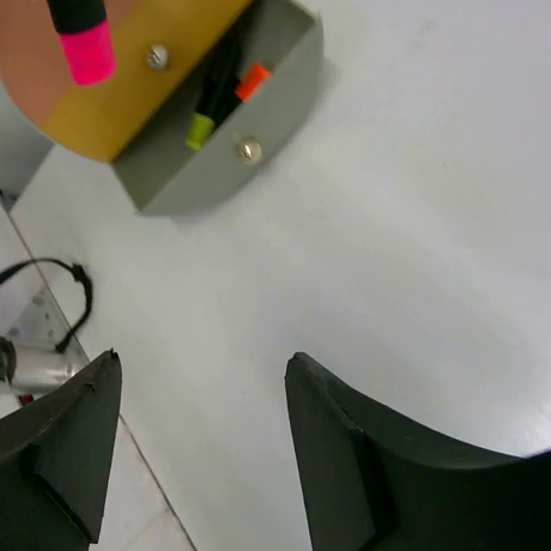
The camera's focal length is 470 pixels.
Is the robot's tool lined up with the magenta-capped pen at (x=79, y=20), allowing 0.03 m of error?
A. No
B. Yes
A
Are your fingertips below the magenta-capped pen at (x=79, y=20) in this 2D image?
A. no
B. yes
B
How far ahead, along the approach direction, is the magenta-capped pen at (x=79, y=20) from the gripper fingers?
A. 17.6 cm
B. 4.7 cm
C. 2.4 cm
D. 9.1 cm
A
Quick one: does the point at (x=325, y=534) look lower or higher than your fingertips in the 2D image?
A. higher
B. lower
B
